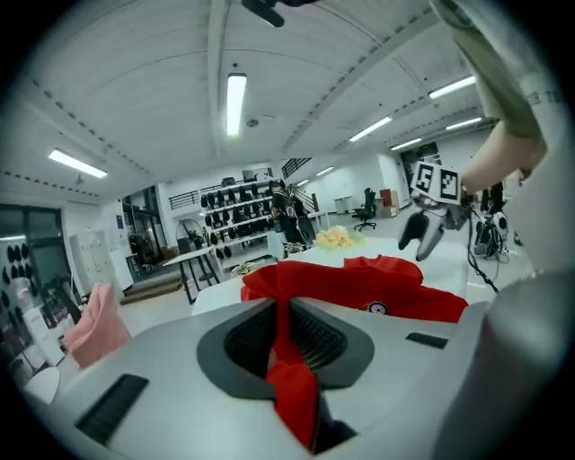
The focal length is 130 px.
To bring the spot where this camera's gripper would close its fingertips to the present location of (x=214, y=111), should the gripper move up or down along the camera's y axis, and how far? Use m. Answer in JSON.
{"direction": "up", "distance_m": 1.768}

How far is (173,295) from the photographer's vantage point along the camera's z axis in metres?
2.157

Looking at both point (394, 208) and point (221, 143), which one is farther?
point (394, 208)

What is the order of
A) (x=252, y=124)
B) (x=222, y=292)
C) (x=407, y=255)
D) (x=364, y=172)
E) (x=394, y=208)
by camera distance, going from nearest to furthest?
(x=407, y=255)
(x=222, y=292)
(x=252, y=124)
(x=394, y=208)
(x=364, y=172)

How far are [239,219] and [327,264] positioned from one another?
2.798 metres

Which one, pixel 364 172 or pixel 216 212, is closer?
pixel 216 212

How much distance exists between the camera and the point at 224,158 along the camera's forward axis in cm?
320.1

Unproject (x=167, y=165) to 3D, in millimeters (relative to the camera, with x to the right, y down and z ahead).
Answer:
(-2854, -1575, 2502)

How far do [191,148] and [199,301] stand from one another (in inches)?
128.87

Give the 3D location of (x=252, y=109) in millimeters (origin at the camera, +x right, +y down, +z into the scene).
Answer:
(-548, -2104, 1851)

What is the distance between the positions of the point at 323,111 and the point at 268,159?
2.031 m

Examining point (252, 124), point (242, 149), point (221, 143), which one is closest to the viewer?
point (252, 124)

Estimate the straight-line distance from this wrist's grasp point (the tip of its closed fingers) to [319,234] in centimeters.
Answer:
58.4

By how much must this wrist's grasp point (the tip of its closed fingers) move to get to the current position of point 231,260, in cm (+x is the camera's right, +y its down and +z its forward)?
(-131.5, 70.9, 304.8)

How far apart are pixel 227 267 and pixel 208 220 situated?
111.6 centimetres

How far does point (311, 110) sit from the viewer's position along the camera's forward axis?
7.174 ft

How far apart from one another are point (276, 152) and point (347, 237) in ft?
13.038

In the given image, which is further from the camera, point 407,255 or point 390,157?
point 390,157

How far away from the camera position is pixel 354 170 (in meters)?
5.132

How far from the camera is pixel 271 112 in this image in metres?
2.074

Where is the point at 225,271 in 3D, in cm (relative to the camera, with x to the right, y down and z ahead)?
(-140.2, 98.6, 296.7)

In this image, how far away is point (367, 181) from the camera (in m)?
4.758

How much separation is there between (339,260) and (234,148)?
3.657 meters

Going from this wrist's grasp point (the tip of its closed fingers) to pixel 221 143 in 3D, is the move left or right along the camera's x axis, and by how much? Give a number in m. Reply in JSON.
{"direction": "left", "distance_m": 1.434}

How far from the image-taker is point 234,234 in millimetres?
2913

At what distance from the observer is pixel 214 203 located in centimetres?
275.1

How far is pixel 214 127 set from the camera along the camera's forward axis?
179.2 cm
